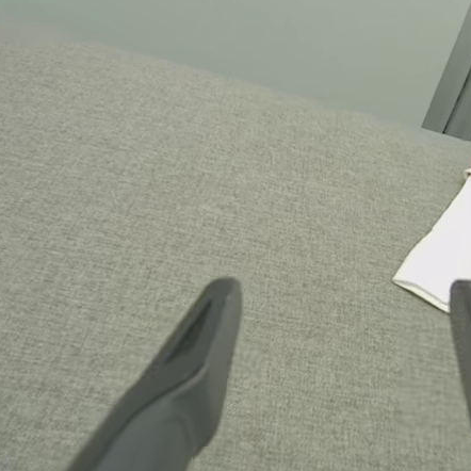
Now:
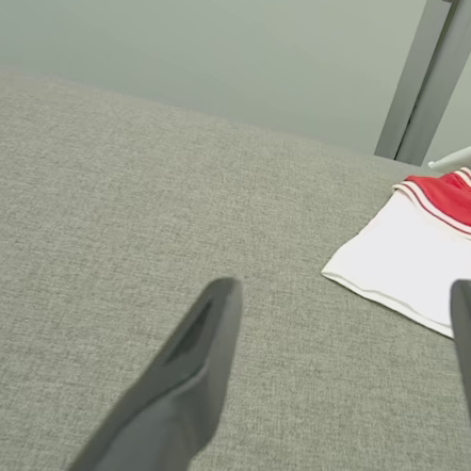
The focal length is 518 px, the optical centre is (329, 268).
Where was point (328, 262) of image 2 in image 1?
[400, 266]
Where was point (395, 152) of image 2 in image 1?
[444, 127]
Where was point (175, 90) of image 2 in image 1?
[208, 54]
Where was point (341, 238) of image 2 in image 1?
[412, 234]
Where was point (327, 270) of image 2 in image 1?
[400, 276]
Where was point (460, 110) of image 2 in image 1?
out of view
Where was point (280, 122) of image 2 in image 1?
[321, 91]
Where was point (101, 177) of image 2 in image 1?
[131, 157]
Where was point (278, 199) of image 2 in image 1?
[336, 186]
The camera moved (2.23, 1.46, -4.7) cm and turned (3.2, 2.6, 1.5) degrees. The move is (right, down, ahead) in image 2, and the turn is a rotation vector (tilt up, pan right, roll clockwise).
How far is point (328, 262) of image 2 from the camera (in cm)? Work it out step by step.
Match in image 1: (400, 266)
Lens distortion: small
With the camera's turn undone = (400, 266) rotated by (-3.2, -2.6, -1.5) degrees = (377, 293)
Parallax in x = 377 - 328 = 49 px
Pixels from centre = 377 - 329 = 48 px
Depth = (focal length * move right - pixels from centre * move ahead) / parallax = (518 * 2.23 - 48 * (-4.7)) / 49 = (1155.14 - (-225.6)) / 49 = 1380.74 / 49 = 28.2 cm
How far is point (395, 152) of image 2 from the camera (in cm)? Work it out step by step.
Match in image 1: (444, 127)
Lens distortion: small
With the camera's turn undone = (444, 127) rotated by (-3.2, -2.6, -1.5) degrees = (415, 156)
Parallax in x = 415 - 395 = 20 px
Pixels from centre = 415 - 329 = 86 px
Depth = (focal length * move right - pixels from centre * move ahead) / parallax = (518 * 2.23 - 86 * (-4.7)) / 20 = (1155.14 - (-404.2)) / 20 = 1559.34 / 20 = 78.0 cm
